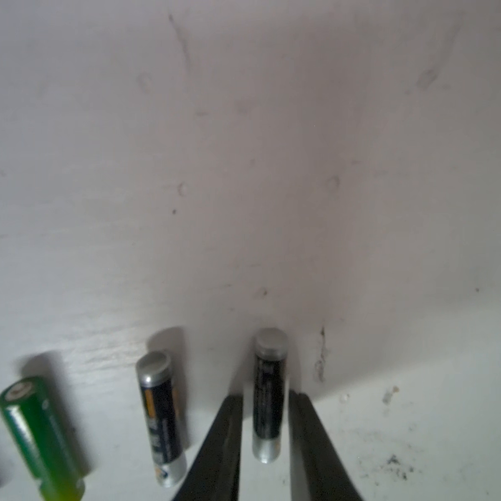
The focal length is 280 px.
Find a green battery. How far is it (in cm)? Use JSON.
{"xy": [24, 402], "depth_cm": 7.3}
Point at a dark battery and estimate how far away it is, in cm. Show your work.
Pixel: (272, 340)
Opposite edges: (268, 462), (271, 328)
Apparent span = √((271 − 268)² + (462 − 328)²) = 134 px
True span ≈ 4.2 cm
Depth = focal length × true span / apparent span = 280 × 4.2 / 134 = 8.8 cm
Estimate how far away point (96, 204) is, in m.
0.069
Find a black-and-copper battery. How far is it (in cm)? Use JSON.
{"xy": [155, 366], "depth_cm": 7.8}
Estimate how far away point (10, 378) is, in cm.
7.9
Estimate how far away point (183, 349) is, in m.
0.085
